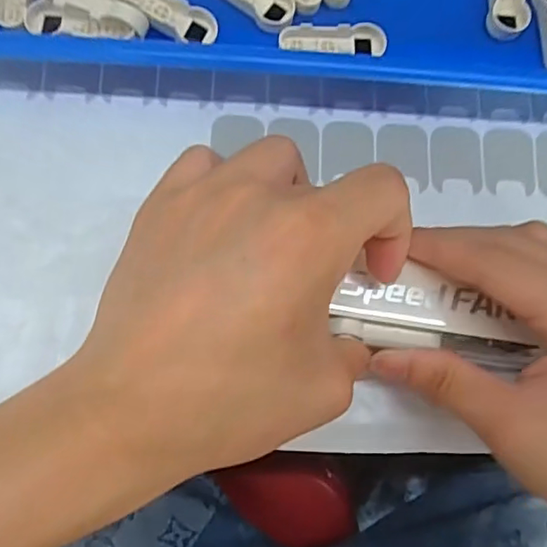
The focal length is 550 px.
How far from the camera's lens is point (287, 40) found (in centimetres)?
26.5

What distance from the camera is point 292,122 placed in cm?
26.5

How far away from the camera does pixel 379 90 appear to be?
271 mm

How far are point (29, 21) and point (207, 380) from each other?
0.205m

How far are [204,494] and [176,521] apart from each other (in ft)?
0.091

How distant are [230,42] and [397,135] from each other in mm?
92

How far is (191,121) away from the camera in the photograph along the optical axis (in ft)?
0.859

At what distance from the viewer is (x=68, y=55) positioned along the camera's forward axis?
26.0 cm

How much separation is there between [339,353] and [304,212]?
5.4cm

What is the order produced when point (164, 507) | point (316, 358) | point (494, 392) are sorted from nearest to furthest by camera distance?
point (316, 358)
point (494, 392)
point (164, 507)

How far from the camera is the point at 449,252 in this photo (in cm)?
20.3

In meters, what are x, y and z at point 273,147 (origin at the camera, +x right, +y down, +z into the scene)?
(0.000, -0.043, 0.192)

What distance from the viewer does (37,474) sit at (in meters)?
0.141

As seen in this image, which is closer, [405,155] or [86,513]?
[86,513]

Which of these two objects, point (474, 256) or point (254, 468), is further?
point (254, 468)

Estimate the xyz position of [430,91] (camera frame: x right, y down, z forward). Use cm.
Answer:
(7.8, -9.0, 27.4)

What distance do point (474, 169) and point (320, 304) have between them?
14.4cm

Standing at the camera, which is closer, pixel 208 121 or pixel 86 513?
pixel 86 513

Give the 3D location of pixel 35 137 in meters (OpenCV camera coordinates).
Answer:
(-0.110, -0.063, 0.255)

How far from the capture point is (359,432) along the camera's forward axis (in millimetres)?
230

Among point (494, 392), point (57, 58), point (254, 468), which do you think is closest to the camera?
point (494, 392)

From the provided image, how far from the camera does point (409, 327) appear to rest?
0.707ft

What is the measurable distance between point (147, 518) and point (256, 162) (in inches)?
12.16
